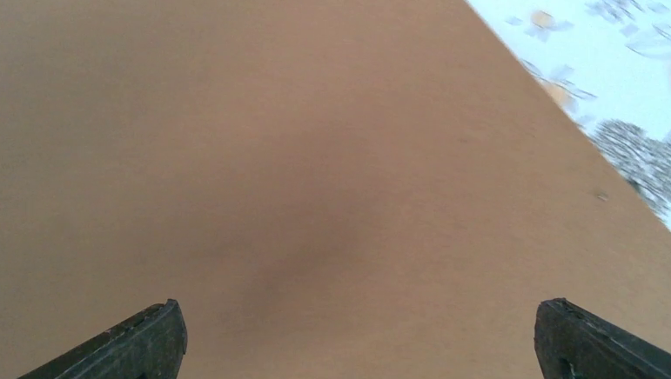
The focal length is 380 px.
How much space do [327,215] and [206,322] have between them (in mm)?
78

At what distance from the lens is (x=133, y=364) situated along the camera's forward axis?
0.078 m

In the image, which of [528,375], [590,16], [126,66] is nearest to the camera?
[528,375]

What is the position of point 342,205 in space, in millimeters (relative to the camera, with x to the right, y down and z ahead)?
(4, 8, 184)

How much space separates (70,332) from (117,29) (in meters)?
0.165

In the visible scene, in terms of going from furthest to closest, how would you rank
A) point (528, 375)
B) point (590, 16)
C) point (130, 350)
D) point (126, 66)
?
point (126, 66), point (590, 16), point (528, 375), point (130, 350)

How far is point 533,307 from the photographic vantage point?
166mm

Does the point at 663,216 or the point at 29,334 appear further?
the point at 29,334

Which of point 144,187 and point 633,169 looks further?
point 144,187

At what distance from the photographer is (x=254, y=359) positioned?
0.177 m

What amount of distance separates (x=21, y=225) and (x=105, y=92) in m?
0.083

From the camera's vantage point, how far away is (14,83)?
21.9 centimetres

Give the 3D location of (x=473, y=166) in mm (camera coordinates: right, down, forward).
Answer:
(67, -11, 180)

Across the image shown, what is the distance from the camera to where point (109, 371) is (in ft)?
0.232

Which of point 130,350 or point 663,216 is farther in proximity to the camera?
point 663,216

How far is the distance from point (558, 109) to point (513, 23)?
2.00 inches

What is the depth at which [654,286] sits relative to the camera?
6.35 inches

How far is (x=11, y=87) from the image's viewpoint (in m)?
0.219

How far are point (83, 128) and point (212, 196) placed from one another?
8.5 centimetres

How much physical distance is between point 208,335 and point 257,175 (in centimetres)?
8.0

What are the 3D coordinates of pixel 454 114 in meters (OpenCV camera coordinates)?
(0.060, -0.038, 0.185)

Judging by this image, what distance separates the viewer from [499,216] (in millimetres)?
174

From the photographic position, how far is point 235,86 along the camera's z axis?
202 mm
